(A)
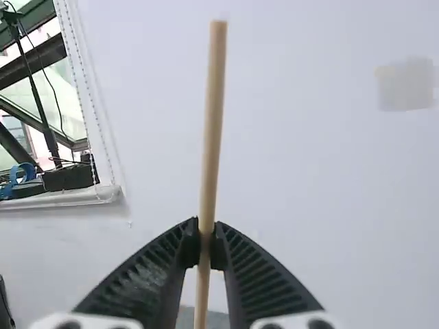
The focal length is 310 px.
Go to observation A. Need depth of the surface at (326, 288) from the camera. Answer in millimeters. 503
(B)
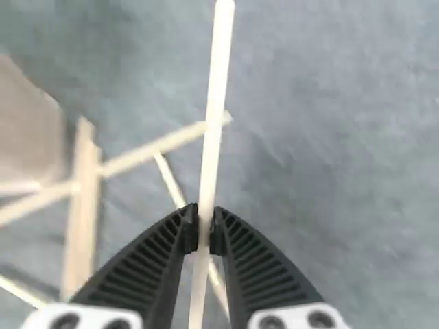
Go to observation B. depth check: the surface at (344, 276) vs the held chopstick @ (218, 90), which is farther surface at (344, 276)
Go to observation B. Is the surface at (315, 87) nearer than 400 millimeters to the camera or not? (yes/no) Yes
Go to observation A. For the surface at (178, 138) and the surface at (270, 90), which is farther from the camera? surface at (178, 138)
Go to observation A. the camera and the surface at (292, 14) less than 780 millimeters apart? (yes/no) Yes
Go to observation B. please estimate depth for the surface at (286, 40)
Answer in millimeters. 266
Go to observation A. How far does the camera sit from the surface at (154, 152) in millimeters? 581
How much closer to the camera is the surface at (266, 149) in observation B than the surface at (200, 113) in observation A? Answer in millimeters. 279
